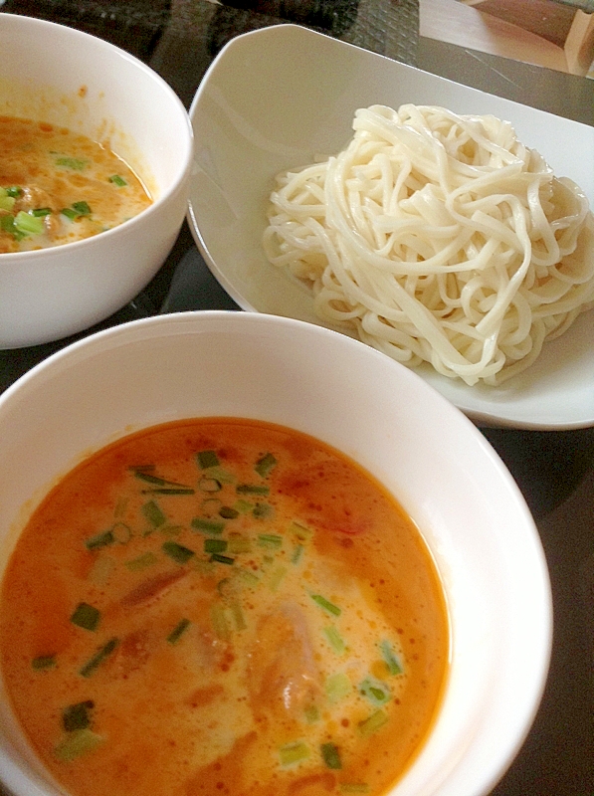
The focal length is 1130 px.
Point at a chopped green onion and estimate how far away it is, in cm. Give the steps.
Pixel: (77, 744)
Endpoints: (56, 755), (99, 735)
Size in the image = √((99 - 56)² + (755 - 735)²) = 47 px
Real size ≈ 1.2 cm
Distance from the camera = focal length · real size / size in the image = 1130 · 1.2 / 47 = 28.9 cm
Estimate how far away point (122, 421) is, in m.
0.347
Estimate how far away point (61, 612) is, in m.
0.306
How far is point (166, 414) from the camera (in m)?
0.356
